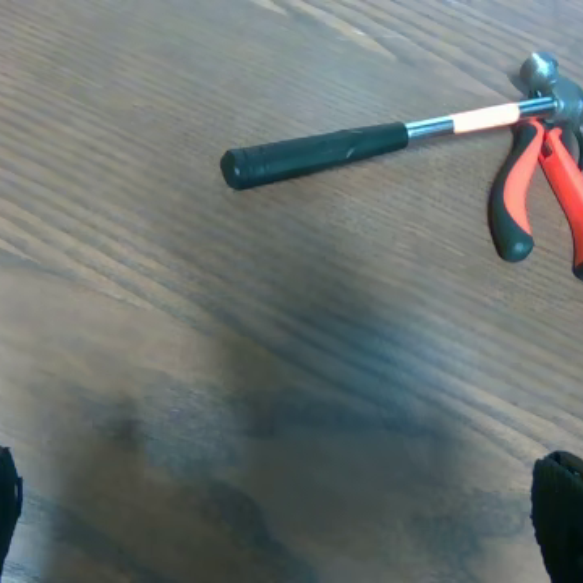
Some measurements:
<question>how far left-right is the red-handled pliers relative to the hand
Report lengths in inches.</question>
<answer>right by 4.8 in</answer>
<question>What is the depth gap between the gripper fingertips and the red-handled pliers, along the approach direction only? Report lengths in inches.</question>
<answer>about 7.1 in</answer>
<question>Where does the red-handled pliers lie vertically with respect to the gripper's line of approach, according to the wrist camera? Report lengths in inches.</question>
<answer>up by 1.1 in</answer>
